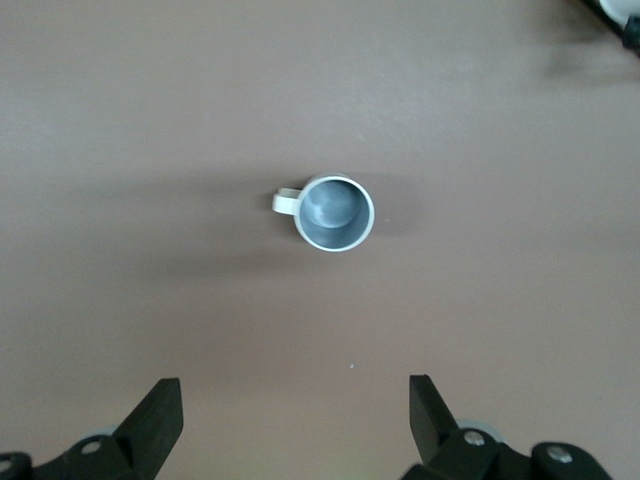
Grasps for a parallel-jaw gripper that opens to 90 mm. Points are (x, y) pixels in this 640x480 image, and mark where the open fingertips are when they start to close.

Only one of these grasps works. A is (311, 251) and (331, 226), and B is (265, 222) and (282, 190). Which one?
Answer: A

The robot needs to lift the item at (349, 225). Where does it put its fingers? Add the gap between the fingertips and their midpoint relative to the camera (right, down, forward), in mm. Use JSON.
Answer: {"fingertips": [[298, 239], [316, 217]], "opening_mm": 35, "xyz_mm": [-18, -16, 470]}

